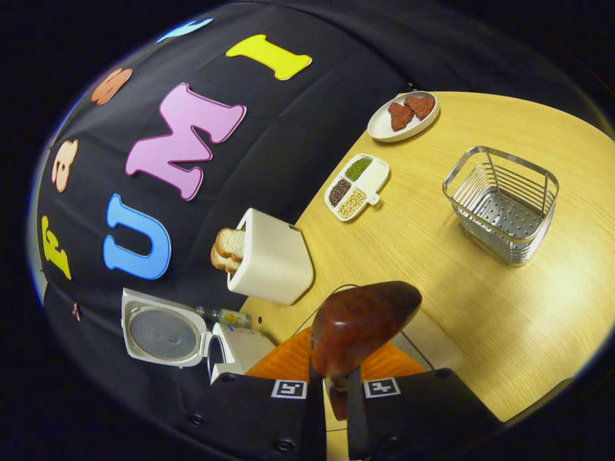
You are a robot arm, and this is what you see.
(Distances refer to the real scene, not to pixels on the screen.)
[request] Please determine how far apart point (x=252, y=229) and point (x=460, y=136) are.
[reply] 17.9in
[request] How far is point (x=483, y=298) from where the picture was taken?
[reply] 6.1in
[request] Quick one: point (x=243, y=317) nearer the lens than point (x=361, y=267)?
[reply] no
[request] Point (x=252, y=229) and point (x=287, y=380): which is further from the camera?
[reply] point (x=252, y=229)
[request] i need the depth for point (x=397, y=179)
[reply] 13.8in
[request] How far is point (x=460, y=136) from me, looking through this camera?
[reply] 9.9in
[request] I'd like to know the distance between point (x=483, y=298) and point (x=287, y=380).
[reply] 8.8in
